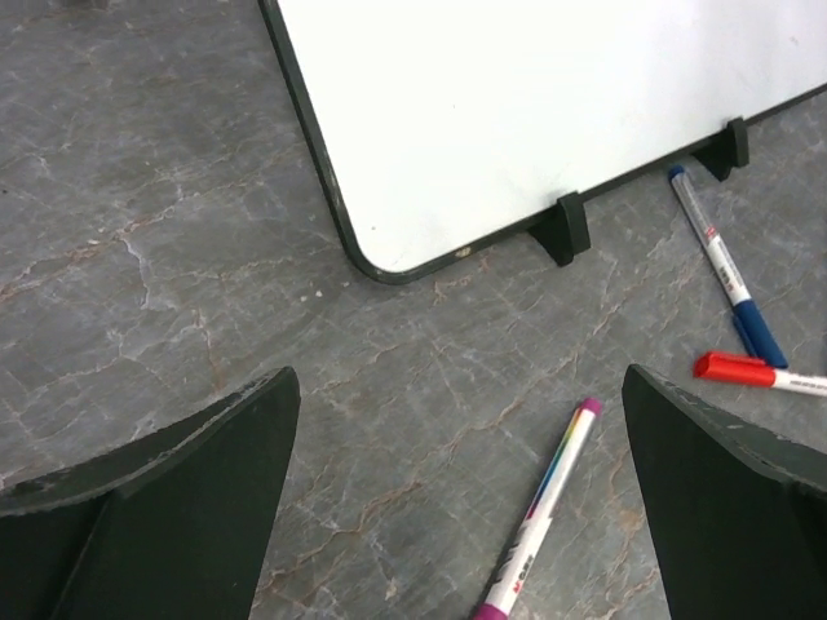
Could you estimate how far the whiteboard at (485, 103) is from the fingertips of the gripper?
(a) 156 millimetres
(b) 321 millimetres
(a)
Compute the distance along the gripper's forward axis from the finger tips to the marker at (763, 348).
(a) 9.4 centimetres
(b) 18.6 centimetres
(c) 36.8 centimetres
(a)
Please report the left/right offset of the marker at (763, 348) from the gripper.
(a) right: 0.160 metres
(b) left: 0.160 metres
(a)
